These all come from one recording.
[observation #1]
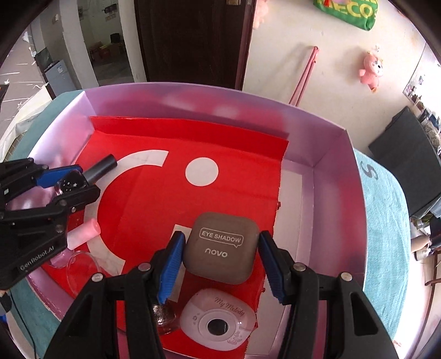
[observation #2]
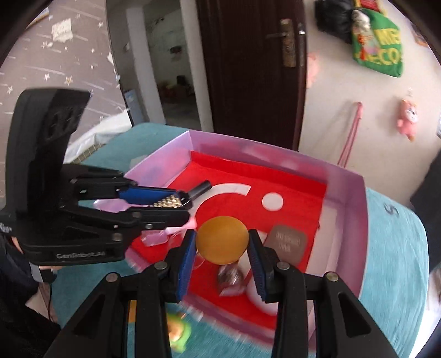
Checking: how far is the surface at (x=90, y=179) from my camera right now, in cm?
approximately 12.5cm
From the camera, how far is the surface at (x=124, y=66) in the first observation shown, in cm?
approximately 194.3cm
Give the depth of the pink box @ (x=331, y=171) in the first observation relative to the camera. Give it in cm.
approximately 13.5cm
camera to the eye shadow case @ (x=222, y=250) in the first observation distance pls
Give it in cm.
approximately 10.5cm
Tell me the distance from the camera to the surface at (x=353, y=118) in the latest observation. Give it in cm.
approximately 74.9cm
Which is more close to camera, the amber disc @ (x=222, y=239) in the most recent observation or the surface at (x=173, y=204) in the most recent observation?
the amber disc @ (x=222, y=239) in the most recent observation
